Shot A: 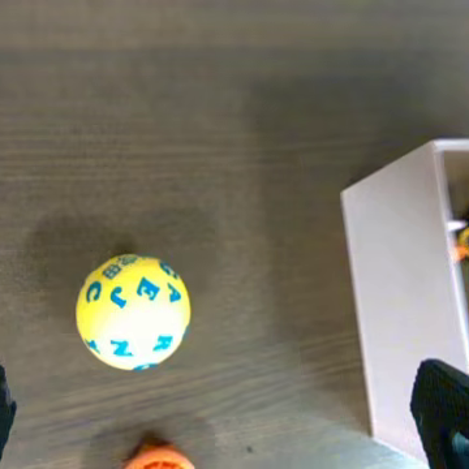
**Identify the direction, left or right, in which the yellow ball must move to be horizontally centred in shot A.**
right

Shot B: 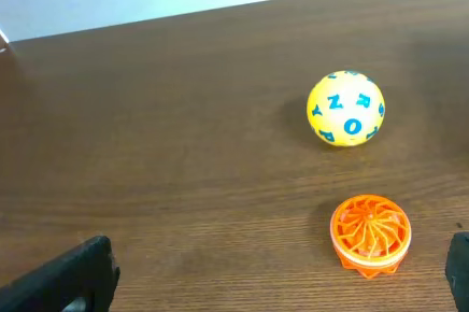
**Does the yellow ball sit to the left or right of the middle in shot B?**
right

